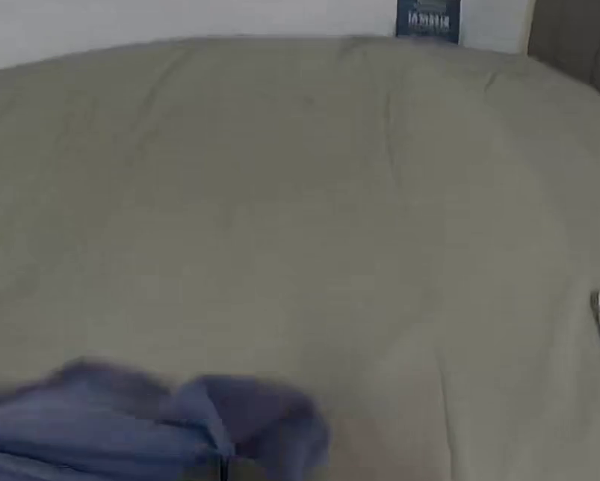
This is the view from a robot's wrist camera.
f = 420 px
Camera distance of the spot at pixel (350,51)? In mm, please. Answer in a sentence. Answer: The spot at pixel (350,51) is at a depth of 819 mm.
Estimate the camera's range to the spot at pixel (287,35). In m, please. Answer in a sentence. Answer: Looking through the camera, the spot at pixel (287,35) is about 0.99 m away.
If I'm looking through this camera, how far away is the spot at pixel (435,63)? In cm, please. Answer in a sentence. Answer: The estimated depth of the spot at pixel (435,63) from the camera is 77 cm.
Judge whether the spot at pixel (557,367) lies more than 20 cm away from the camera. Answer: yes
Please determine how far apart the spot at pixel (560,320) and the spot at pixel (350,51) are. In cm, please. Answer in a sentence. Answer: The actual distance between the spot at pixel (560,320) and the spot at pixel (350,51) is close to 68 cm.
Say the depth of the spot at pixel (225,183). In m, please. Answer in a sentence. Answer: Looking through the camera, the spot at pixel (225,183) is about 0.43 m away.
